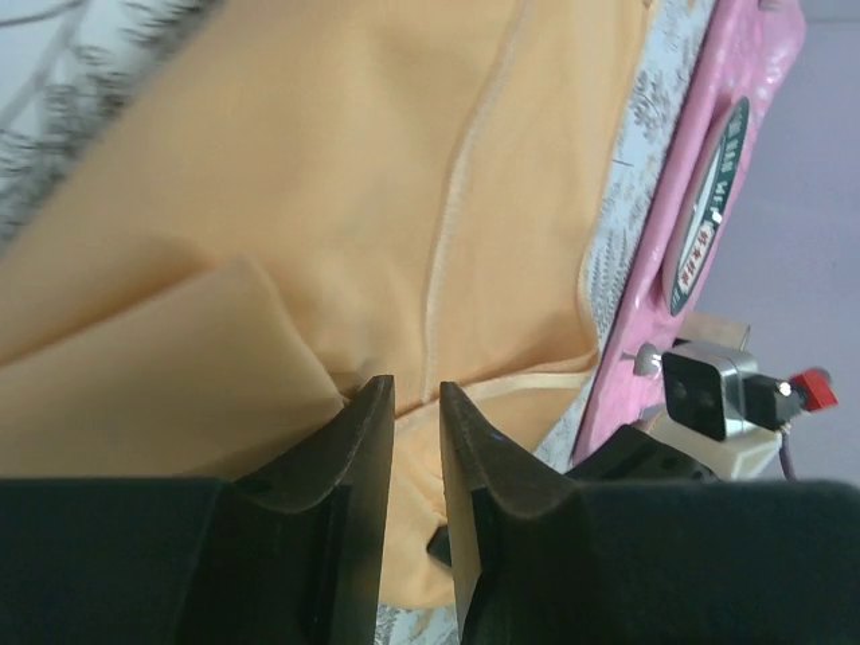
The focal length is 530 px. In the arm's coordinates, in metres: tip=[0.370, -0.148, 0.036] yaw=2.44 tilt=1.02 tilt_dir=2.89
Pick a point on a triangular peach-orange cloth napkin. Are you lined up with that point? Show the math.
Triangular peach-orange cloth napkin: pixel (347, 194)
Spot straight below the gripper: (382, 378)
Error right in the image ≈ -0.016 m
Error up in the image ≈ 0.059 m
Image right, in the arm's axes = (cos(yaw), sin(yaw)) = (cos(2.44), sin(2.44)) = (-0.764, 0.645)
Image up, in the arm's axes = (-sin(yaw), cos(yaw)) = (-0.645, -0.764)
Move = error right × image right + error up × image up = -0.016 × (-0.764, 0.645) + 0.059 × (-0.645, -0.764) = (-0.026, -0.055) m
Goal = tip + move = (0.370, -0.148) + (-0.026, -0.055) = (0.344, -0.203) m
Distance to move = √((-0.026)² + (-0.055)²) = 0.061 m
Lined up (within 0.02 m)? 0.061 ≥ 0.02, so no
